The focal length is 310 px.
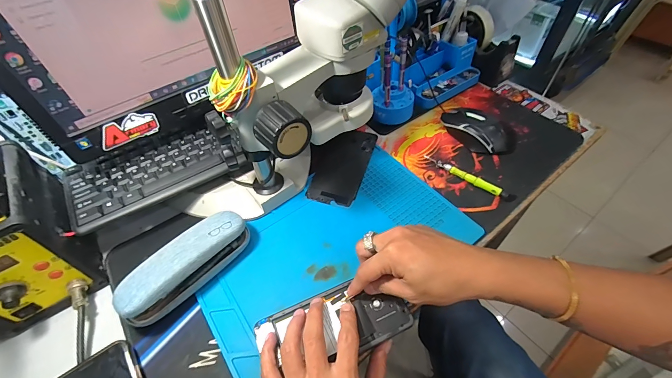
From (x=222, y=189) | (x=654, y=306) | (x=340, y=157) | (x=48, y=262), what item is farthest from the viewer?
(x=340, y=157)

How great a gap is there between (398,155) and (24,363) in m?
0.53

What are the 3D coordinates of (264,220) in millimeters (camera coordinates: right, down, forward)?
(-99, 44, 431)

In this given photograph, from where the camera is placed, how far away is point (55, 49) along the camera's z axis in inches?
12.44

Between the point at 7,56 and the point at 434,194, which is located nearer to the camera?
the point at 7,56

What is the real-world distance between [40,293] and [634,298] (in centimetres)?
58.3

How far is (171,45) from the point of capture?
37.2cm

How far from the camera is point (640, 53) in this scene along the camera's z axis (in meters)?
1.80

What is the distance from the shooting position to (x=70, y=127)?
0.36 m

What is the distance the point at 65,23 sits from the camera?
30.9 cm

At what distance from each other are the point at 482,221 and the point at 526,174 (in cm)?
12.0

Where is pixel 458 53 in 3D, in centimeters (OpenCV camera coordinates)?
(22.6, -25.0, 56.9)

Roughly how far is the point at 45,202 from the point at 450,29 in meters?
0.67

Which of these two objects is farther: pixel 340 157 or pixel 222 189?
pixel 340 157

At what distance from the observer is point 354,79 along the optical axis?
1.297ft

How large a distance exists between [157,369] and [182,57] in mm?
361

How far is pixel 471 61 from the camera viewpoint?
60.4 cm

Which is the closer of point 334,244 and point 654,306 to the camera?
point 654,306

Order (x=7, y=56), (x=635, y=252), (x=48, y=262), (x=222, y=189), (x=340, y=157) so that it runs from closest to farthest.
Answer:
(x=7, y=56) → (x=48, y=262) → (x=222, y=189) → (x=340, y=157) → (x=635, y=252)

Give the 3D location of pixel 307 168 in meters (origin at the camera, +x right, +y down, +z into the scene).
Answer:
(-0.044, -0.032, 0.484)

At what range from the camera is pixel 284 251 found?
0.40 metres

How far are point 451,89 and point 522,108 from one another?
13.2cm

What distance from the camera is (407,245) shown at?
29.4 centimetres
